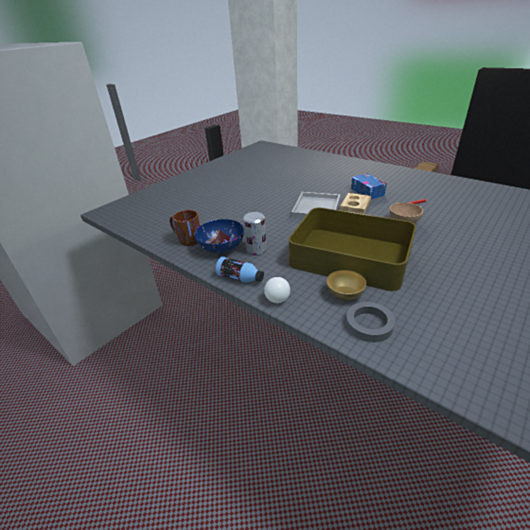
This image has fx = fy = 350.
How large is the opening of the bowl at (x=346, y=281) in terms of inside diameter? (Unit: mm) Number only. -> 94
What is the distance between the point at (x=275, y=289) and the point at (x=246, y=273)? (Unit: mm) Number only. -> 119
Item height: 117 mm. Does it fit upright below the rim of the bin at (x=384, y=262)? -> Nope
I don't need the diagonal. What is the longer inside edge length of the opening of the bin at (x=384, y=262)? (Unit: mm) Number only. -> 314
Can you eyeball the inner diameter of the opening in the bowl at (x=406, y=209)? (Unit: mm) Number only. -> 101
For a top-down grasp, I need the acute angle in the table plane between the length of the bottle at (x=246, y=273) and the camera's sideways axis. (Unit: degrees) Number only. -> 26
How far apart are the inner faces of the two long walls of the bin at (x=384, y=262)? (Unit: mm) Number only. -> 230
